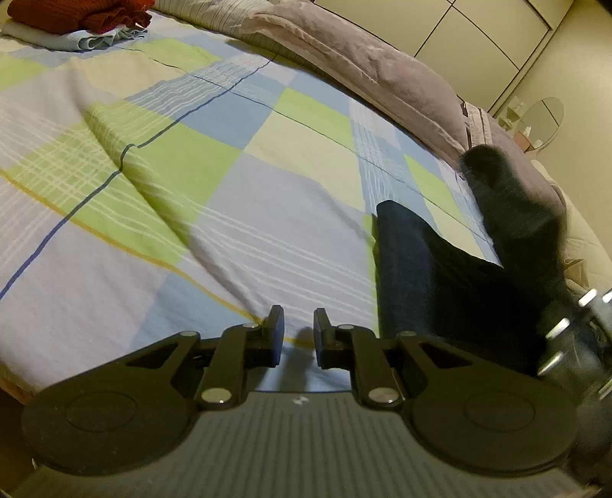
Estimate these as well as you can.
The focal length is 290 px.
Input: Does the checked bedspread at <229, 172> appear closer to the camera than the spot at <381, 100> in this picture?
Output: Yes.
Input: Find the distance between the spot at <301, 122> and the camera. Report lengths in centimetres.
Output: 41.1 cm.
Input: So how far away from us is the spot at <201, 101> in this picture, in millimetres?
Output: 307 mm.
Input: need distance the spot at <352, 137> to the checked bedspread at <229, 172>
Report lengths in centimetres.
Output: 31.6 cm.
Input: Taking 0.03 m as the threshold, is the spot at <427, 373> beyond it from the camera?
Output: Yes.
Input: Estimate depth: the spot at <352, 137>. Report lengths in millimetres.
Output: 481 mm.
